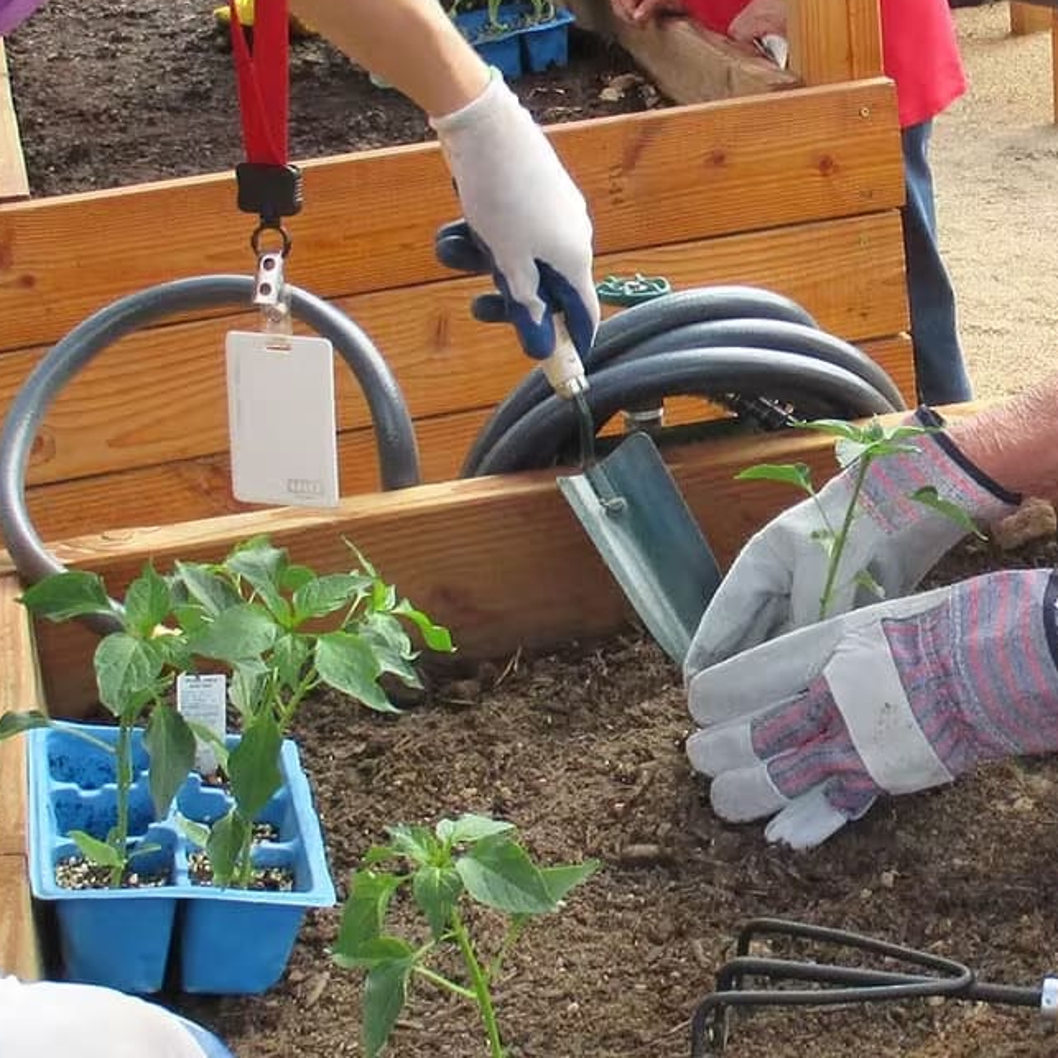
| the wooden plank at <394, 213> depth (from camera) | 2.9 meters. |
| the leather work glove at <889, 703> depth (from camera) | 1.9 meters. |
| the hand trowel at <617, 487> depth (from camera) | 2.1 meters. |
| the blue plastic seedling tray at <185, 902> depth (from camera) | 1.7 meters. |
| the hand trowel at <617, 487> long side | 0.3 meters. |
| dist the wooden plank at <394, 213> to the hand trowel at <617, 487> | 0.9 meters. |
